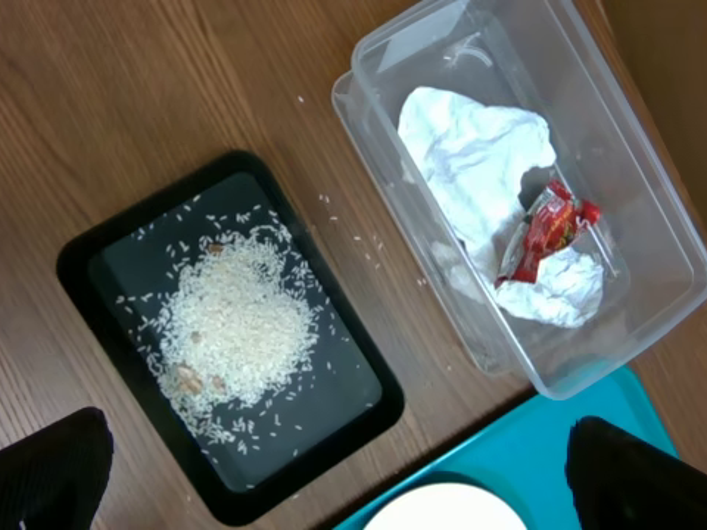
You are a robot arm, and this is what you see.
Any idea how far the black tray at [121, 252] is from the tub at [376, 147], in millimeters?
243 mm
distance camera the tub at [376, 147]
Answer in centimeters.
43.9 cm
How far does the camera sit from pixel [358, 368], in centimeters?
44.4 cm
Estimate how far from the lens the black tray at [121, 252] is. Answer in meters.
0.406 m
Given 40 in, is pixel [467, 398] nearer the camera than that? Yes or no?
Yes
